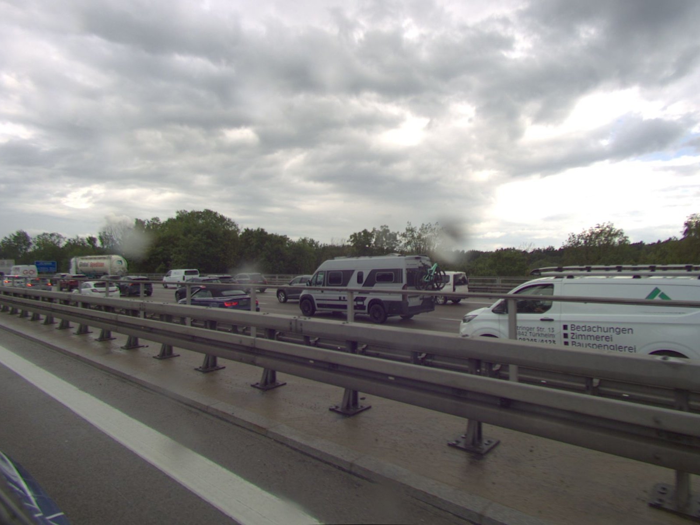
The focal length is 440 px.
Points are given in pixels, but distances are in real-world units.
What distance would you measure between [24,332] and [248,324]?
776cm

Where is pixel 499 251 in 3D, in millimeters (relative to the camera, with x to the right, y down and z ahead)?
(22936, -1615, 66144)

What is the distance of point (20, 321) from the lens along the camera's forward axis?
1257 cm

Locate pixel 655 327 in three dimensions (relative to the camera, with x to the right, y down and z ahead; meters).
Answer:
(5.03, 1.05, 7.01)

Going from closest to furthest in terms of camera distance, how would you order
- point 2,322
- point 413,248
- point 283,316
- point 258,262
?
point 2,322 < point 283,316 < point 413,248 < point 258,262

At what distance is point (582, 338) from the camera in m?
7.74

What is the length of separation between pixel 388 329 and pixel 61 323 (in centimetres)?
947

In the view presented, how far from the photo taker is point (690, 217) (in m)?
37.3

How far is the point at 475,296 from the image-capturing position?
16.1 ft

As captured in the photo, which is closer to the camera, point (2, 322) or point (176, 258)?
point (2, 322)

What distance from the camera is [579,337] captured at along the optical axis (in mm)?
7818

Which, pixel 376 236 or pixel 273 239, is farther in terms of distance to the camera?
pixel 273 239

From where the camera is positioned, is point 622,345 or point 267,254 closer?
point 622,345

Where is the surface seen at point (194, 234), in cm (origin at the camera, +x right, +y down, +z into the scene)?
(-2764, -482, 7853)

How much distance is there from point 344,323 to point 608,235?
233 feet

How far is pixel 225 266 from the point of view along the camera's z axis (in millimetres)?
74923

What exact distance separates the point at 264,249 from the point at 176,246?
16.8 metres

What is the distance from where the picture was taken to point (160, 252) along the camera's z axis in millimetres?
76084

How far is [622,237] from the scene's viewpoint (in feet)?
236

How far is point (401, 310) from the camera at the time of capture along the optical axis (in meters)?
15.8

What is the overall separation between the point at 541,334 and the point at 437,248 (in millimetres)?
60594

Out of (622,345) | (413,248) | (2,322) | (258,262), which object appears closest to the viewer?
(622,345)

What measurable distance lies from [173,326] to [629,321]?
12.0 m
